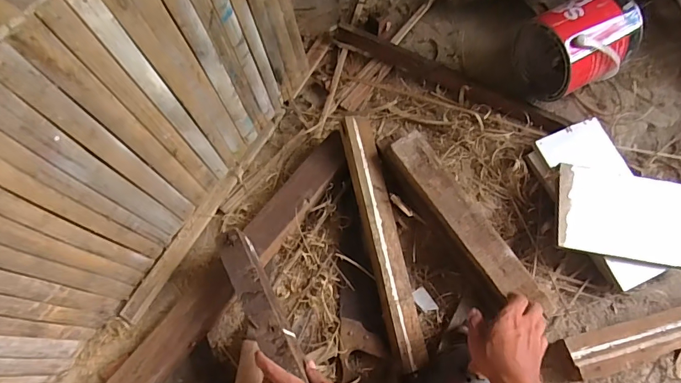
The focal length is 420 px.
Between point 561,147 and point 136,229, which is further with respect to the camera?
point 561,147

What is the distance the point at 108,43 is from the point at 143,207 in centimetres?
25.4

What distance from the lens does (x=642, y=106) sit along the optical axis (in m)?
0.784

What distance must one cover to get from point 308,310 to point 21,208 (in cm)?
41.5

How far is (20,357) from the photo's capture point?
59.1 cm

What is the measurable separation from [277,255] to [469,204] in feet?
1.111

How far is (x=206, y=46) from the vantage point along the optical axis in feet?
1.964

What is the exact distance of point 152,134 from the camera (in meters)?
0.593

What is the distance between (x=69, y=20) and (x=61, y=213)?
0.233 m

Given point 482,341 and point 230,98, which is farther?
point 230,98

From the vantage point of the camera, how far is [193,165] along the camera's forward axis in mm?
699

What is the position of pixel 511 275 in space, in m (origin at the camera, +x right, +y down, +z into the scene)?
(0.269, 0.133, 0.636)

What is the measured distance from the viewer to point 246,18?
64.2 centimetres

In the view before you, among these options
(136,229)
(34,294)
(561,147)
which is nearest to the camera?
(34,294)

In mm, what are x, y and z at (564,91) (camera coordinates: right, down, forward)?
(401, -178, 734)

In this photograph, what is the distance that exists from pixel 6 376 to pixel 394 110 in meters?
0.747

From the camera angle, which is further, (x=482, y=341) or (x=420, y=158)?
(x=420, y=158)

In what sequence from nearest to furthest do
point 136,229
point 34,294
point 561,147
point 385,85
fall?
1. point 34,294
2. point 136,229
3. point 561,147
4. point 385,85

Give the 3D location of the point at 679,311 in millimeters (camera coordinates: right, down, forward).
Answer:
(528, 187, 614)

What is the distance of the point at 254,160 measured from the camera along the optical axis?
2.673 ft

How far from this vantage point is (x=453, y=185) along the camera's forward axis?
68.4cm

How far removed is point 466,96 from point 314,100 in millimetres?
305

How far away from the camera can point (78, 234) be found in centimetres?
57.0
